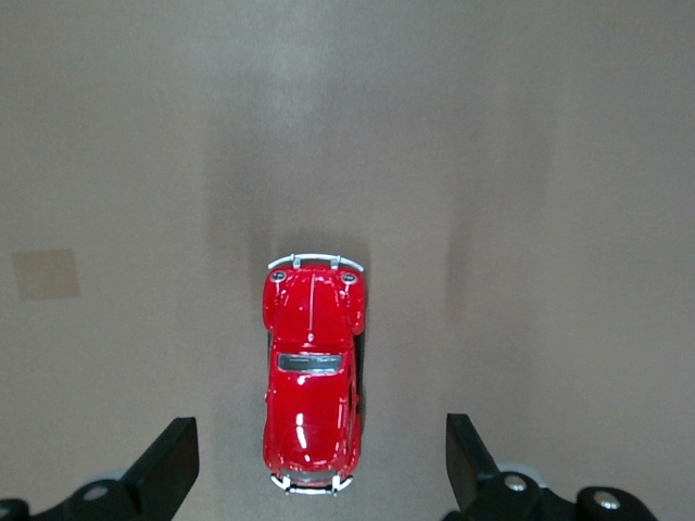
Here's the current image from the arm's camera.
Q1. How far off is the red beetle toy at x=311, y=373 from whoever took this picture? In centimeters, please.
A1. 17.2 cm.

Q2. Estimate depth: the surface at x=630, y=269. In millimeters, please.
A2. 199 mm.

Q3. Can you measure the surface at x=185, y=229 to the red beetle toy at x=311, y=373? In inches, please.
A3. 3.5 in.

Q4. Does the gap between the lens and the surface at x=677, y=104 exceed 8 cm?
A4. Yes.

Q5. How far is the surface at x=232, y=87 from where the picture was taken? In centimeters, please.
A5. 18.5 cm.

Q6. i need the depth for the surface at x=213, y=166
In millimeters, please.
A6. 190 mm.

